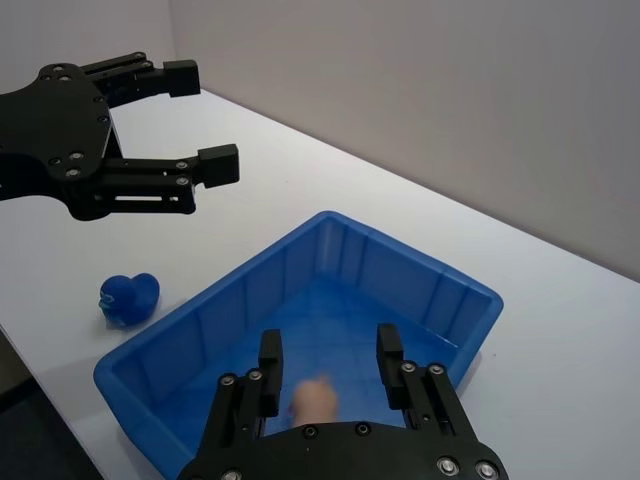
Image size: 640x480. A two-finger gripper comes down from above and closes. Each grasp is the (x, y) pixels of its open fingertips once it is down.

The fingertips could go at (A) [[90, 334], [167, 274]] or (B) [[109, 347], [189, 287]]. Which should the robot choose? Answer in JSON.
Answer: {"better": "A", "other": "slips"}

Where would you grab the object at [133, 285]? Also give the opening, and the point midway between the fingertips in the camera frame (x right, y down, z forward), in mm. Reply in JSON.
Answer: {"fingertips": [[99, 326], [165, 284]], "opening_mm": 66, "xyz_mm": [-164, 57, 351]}

